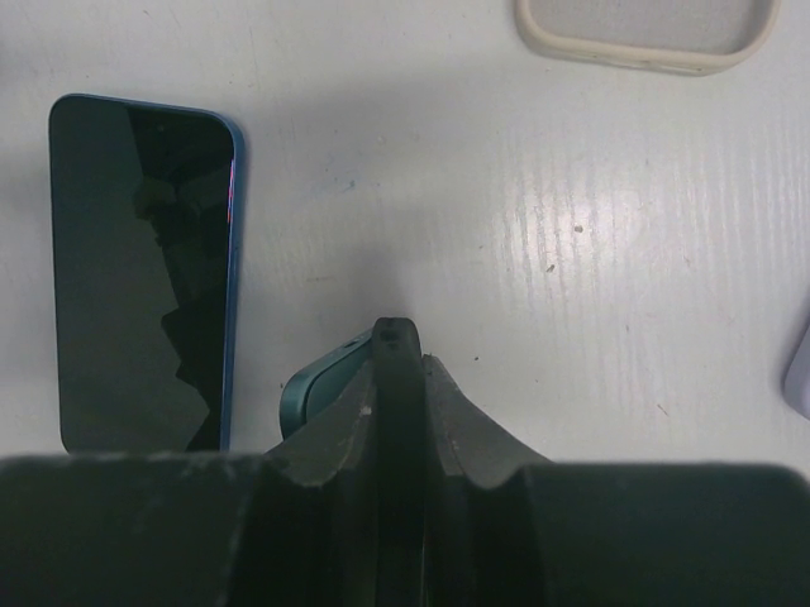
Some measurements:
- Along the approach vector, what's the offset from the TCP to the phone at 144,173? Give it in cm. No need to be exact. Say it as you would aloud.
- Seven centimetres
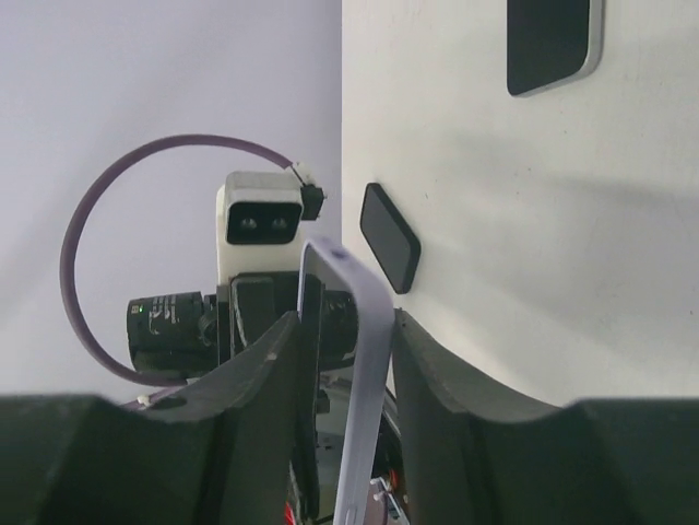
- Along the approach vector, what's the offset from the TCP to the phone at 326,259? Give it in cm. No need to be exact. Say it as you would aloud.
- Two centimetres
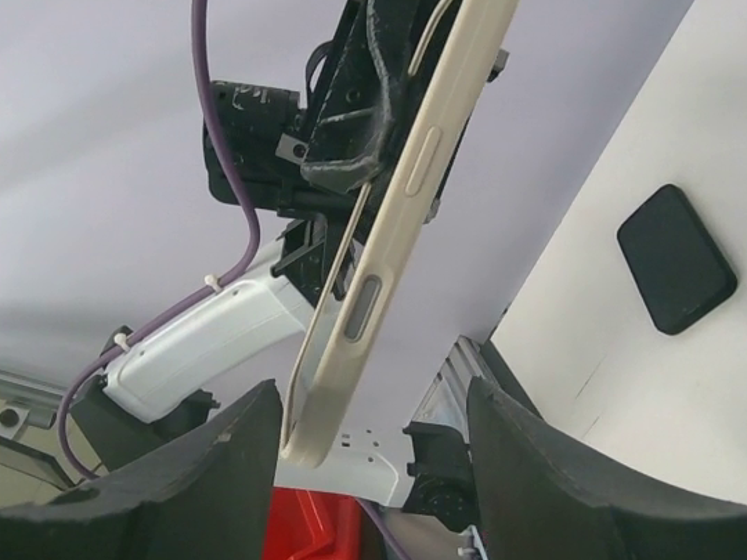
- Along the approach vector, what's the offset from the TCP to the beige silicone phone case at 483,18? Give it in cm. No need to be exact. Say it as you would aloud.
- Six centimetres
